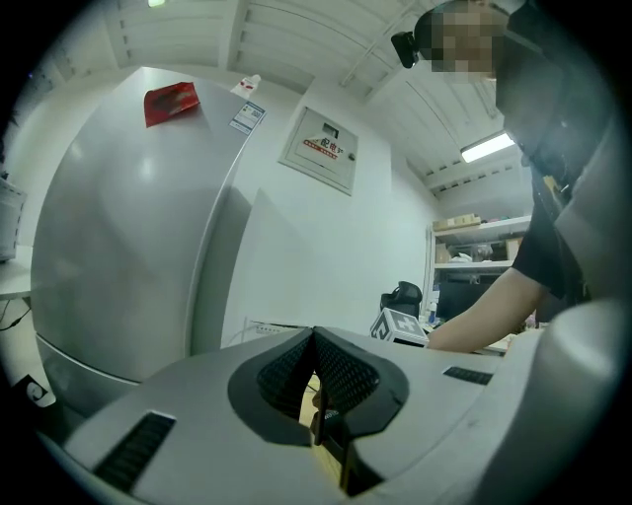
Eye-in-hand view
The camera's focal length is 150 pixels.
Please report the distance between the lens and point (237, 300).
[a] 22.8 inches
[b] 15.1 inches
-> [a]
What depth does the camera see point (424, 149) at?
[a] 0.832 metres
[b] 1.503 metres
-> [b]
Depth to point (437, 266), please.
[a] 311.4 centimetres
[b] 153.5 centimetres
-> [b]
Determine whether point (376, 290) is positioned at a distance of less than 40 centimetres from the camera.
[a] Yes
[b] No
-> [b]
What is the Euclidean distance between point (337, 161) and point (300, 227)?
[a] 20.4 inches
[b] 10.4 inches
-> [a]
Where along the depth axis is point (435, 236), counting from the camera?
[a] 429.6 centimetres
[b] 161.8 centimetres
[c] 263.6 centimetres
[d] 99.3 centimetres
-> [b]
